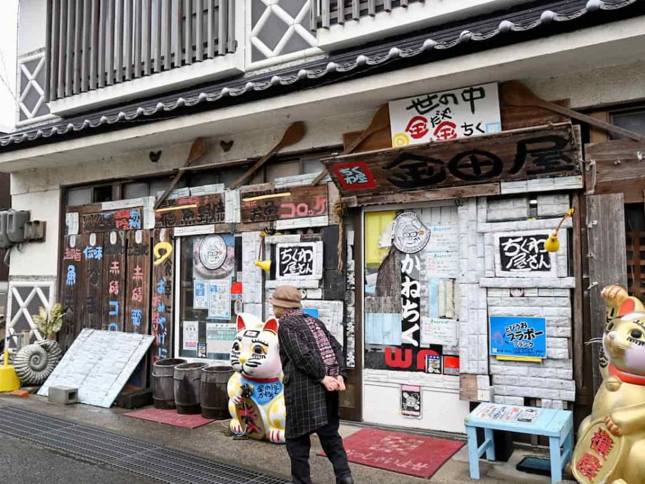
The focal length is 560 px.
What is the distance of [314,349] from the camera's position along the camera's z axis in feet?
16.0

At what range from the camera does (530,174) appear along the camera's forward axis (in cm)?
618

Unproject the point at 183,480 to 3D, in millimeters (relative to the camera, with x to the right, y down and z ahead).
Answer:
(-1353, 2326, 5384)

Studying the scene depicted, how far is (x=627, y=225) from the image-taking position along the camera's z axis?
581cm

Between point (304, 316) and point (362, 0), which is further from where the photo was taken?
point (362, 0)

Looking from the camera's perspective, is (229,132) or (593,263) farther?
(229,132)

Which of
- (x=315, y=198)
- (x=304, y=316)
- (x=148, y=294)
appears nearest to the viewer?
(x=304, y=316)

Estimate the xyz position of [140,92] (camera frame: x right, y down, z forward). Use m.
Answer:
(-3.24, -2.66, 9.84)

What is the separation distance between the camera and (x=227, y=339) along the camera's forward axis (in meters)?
8.48

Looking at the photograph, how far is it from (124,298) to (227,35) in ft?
15.6

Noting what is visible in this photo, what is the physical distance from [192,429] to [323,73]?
4.78 metres

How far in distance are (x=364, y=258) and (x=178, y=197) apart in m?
3.45

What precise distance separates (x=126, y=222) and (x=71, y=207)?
1661 mm

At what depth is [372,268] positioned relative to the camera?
7.37 meters

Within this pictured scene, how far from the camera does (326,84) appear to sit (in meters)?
6.77

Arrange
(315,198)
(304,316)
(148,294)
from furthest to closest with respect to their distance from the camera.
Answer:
(148,294) > (315,198) > (304,316)

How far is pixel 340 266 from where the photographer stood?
7.42 meters

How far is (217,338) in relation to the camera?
28.1 ft

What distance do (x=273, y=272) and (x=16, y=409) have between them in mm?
4365

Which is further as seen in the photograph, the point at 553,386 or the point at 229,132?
the point at 229,132

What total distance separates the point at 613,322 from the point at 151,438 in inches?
208

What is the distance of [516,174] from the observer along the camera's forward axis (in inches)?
247

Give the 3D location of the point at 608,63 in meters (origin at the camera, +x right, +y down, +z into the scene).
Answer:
(3.03, -1.88, 5.94)
